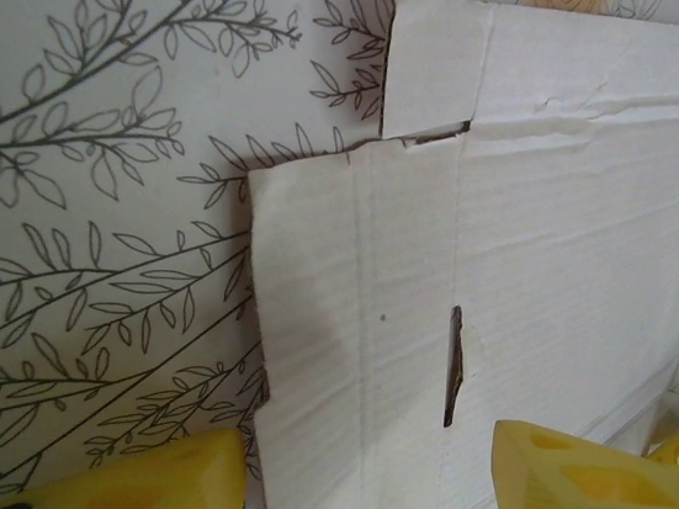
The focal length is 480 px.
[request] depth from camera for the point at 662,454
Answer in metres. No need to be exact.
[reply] 0.27 metres.
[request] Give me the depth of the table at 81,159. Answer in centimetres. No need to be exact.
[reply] 7 centimetres.
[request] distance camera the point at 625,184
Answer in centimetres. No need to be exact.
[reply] 17 centimetres.
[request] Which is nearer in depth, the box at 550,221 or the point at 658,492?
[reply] The point at 658,492.
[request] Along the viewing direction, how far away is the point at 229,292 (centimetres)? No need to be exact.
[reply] 9 centimetres.
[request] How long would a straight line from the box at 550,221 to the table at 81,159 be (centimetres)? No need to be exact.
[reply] 13 centimetres.
